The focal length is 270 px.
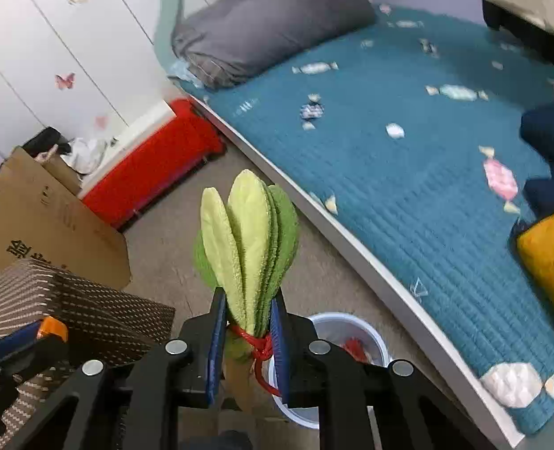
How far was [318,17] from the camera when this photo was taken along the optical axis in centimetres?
87.2

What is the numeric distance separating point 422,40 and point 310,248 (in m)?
0.911

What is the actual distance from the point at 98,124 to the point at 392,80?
4.969 feet

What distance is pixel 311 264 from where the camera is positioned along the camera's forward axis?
922mm

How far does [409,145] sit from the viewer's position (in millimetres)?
499

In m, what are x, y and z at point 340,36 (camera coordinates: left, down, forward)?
(-0.296, -0.806, 0.956)

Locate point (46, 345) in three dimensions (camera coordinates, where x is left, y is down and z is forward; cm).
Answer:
(12.4, 6.7, 9.9)

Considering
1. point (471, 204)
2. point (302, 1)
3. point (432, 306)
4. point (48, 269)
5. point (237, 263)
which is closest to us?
point (237, 263)

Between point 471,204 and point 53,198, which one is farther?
point 53,198

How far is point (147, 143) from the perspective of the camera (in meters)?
1.198

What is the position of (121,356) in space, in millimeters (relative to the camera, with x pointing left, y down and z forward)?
(239, 209, 345)

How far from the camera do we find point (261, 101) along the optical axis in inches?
32.30

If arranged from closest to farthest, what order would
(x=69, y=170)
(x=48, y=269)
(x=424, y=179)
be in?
(x=48, y=269) < (x=424, y=179) < (x=69, y=170)

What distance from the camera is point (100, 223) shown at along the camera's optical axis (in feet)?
3.979

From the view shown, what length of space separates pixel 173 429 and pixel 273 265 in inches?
2.86

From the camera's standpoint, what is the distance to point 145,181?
51.50 inches

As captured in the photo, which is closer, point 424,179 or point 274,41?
point 424,179

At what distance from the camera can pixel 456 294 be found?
1.039 ft

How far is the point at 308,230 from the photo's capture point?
39.36 inches

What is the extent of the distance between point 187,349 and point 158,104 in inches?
64.43

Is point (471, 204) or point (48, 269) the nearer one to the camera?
point (48, 269)

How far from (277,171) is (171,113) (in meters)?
0.882

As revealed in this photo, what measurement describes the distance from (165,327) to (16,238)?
873 millimetres
